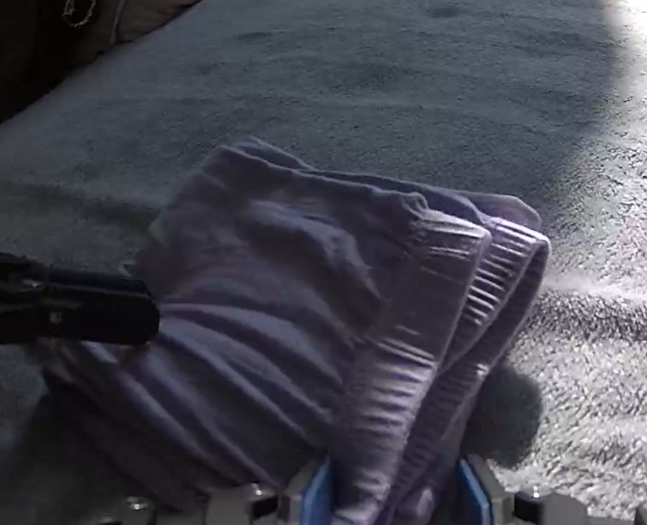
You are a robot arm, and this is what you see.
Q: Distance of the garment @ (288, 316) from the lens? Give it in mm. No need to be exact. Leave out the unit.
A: 167
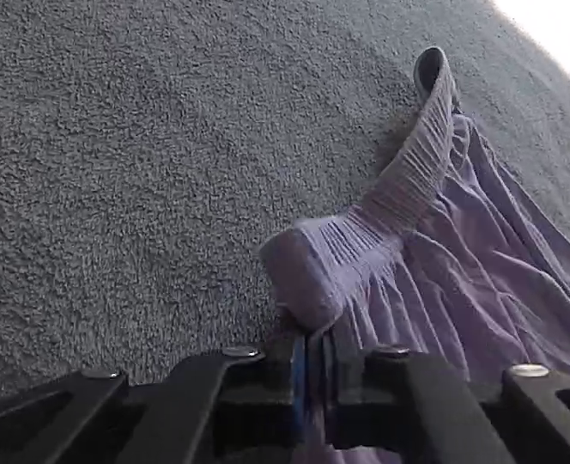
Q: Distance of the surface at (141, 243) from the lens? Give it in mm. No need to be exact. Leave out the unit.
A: 199
